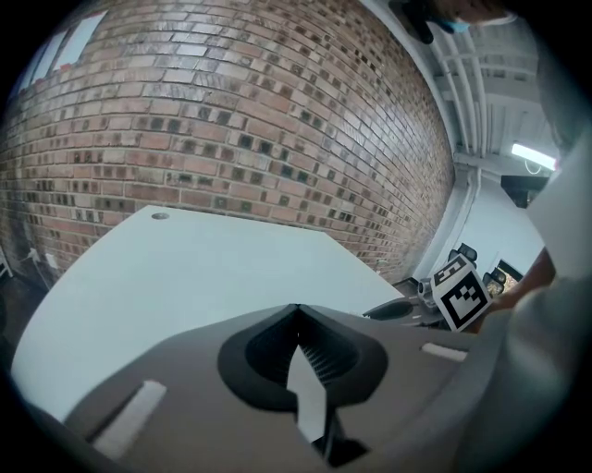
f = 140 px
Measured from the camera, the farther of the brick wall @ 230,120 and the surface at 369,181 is the surface at 369,181.
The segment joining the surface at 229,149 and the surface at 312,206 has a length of 0.429 m.
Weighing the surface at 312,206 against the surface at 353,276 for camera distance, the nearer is the surface at 353,276.
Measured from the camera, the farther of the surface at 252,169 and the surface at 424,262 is the surface at 424,262.
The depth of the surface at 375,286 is 0.381 m.
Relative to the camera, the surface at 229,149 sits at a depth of 0.419 m.
